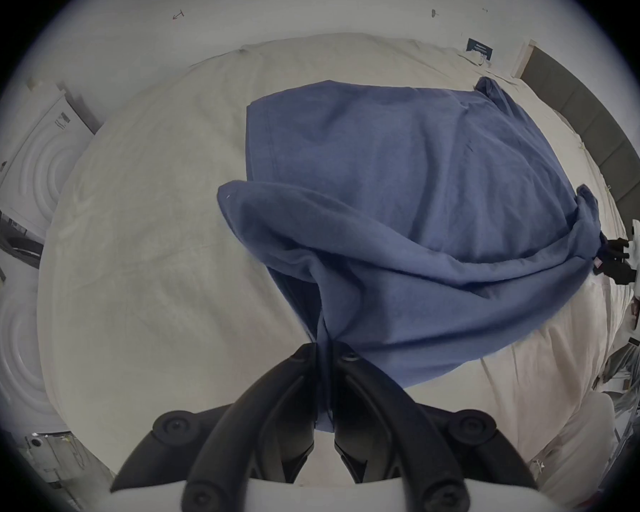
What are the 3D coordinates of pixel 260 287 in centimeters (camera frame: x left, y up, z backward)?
(4.1, -2.2, -13.6)

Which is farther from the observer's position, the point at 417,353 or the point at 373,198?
the point at 373,198

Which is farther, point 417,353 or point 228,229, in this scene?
point 228,229

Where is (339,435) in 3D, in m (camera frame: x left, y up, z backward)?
(-0.010, -0.093, -0.077)

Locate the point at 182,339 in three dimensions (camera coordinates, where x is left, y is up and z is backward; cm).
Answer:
(10.7, -6.4, -12.6)

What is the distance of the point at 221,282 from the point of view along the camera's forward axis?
13.8cm

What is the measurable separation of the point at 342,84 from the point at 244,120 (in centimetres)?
13.0

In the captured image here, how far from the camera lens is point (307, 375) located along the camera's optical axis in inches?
3.07

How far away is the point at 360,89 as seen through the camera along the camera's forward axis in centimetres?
20.0

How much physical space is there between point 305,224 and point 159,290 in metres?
0.14

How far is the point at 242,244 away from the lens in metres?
0.15

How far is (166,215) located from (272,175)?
11.6cm

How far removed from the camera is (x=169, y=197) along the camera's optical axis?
169 mm

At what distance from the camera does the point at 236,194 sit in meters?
0.14

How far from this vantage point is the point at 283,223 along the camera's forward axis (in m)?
0.13

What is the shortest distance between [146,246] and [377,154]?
0.24 metres

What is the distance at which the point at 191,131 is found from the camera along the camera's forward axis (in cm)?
20.6

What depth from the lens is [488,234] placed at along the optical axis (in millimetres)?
141

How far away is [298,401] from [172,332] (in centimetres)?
12.6

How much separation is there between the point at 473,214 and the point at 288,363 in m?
0.18

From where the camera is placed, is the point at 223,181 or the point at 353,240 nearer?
the point at 353,240
